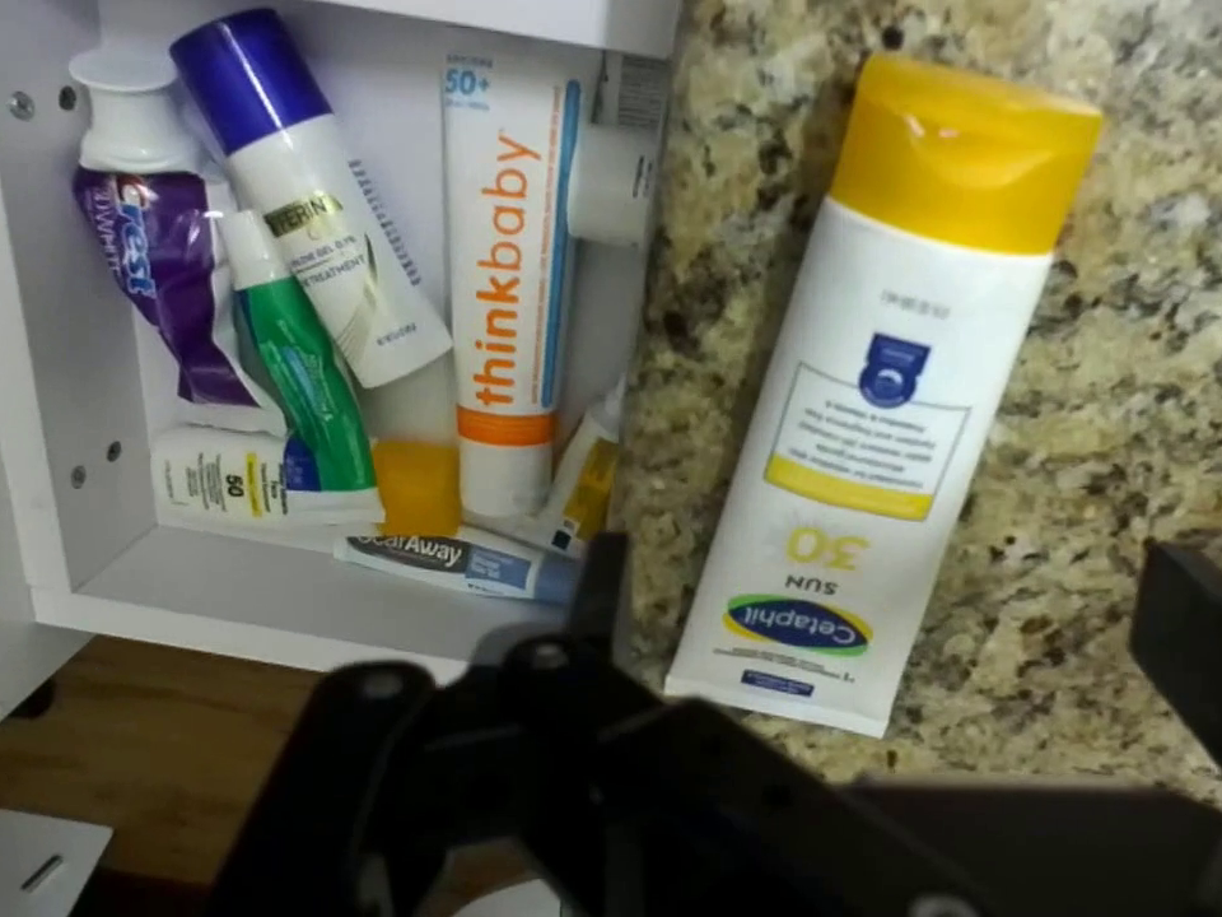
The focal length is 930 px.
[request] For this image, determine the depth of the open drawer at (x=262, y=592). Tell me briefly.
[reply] Roughly 14.5 inches.
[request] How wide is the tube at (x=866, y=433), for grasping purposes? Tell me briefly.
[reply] Maybe 1.9 inches.
